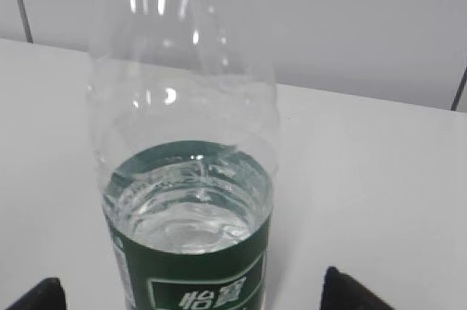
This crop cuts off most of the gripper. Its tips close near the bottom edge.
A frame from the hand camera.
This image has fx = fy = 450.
forward reach from the jaw tips to the bottle = 267mm
